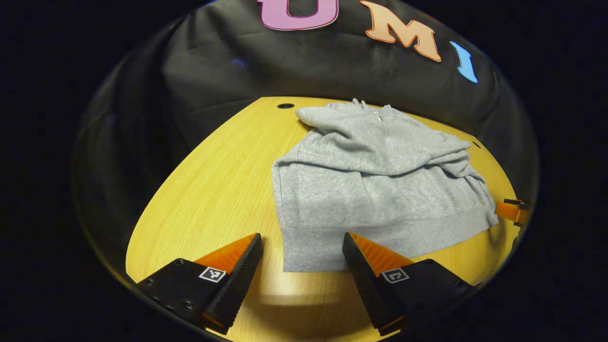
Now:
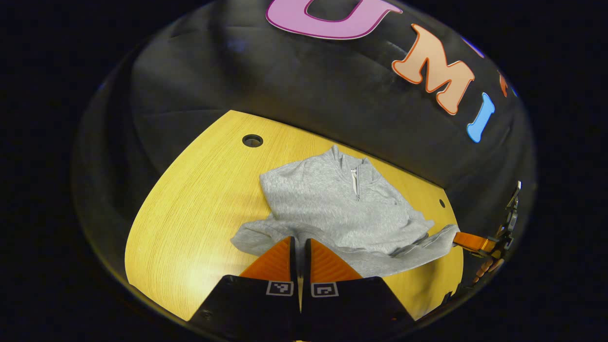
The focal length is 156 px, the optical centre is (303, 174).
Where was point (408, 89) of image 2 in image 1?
[390, 48]
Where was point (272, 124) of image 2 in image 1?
[300, 98]
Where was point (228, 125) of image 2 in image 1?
[262, 104]
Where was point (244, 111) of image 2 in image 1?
[274, 95]
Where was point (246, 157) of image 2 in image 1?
[281, 114]
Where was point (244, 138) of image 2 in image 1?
[278, 106]
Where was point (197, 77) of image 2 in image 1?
[226, 76]
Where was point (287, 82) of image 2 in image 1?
[300, 64]
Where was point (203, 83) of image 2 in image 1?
[233, 79]
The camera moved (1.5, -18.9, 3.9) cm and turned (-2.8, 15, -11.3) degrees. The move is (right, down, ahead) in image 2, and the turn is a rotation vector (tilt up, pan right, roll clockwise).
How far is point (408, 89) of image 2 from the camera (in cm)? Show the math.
Match in image 1: (390, 48)
Lens distortion: too large to triangulate
Depth by eye ≈ 33.3 cm
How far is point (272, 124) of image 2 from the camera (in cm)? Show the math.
Match in image 1: (300, 98)
Lens distortion: too large to triangulate
Depth by eye ≈ 47.1 cm
